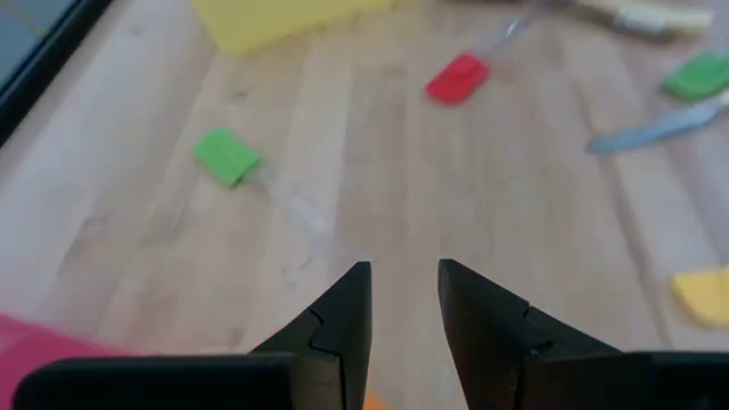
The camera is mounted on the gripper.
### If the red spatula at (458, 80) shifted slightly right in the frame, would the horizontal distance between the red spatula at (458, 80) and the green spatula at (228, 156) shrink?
No.

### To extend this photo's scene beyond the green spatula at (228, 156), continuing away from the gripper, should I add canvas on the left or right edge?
Left.

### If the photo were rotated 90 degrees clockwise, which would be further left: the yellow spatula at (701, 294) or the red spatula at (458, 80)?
The yellow spatula.

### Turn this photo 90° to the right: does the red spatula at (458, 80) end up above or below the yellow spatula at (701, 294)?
Above.

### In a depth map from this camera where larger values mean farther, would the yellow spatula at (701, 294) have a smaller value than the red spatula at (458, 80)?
Yes.

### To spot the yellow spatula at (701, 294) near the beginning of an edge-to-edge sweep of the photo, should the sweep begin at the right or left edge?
Right.

